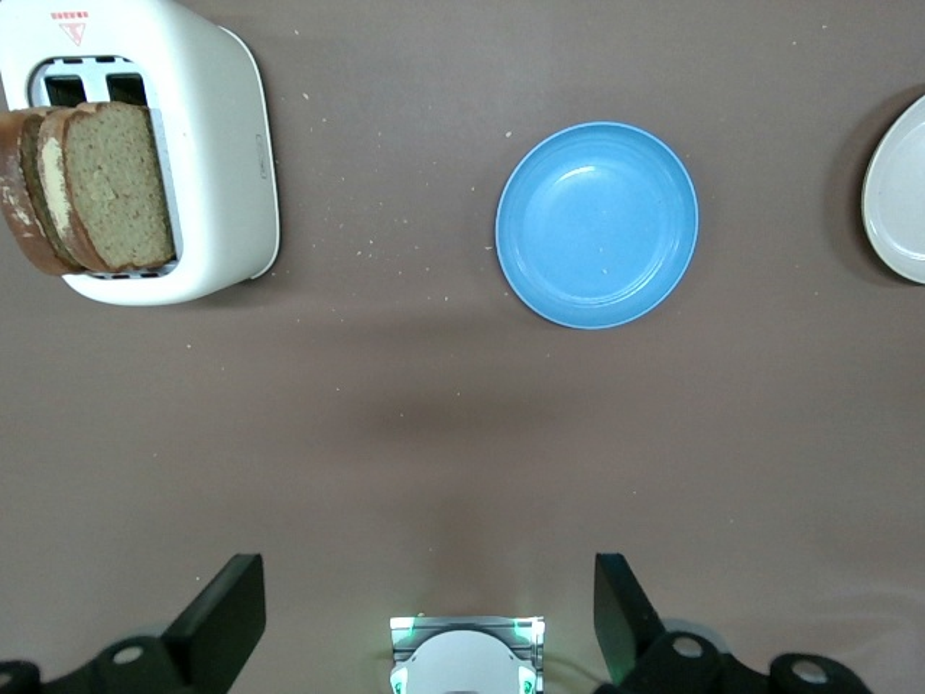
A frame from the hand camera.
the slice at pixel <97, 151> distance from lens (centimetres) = 35
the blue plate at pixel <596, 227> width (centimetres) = 20
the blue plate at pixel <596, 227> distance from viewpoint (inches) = 22
